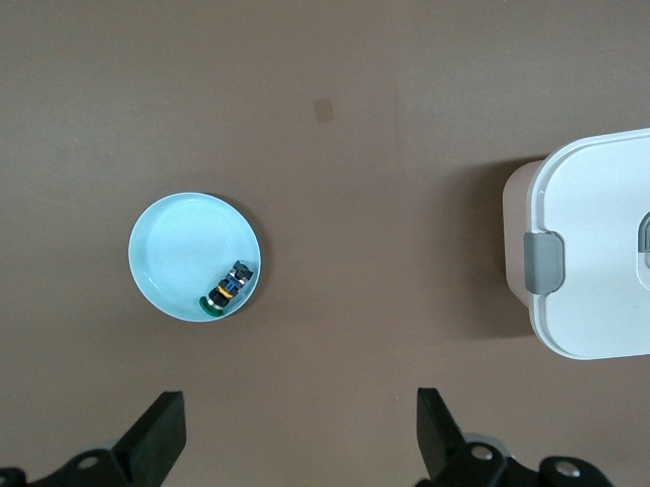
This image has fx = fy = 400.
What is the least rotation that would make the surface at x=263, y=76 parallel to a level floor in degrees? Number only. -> 0
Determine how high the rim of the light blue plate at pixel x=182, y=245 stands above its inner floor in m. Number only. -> 0.016
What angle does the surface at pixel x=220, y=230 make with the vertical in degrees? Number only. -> 88
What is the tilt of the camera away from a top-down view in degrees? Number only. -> 10
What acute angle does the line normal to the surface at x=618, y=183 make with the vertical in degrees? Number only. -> 1
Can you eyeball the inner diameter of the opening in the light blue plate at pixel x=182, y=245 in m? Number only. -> 0.176
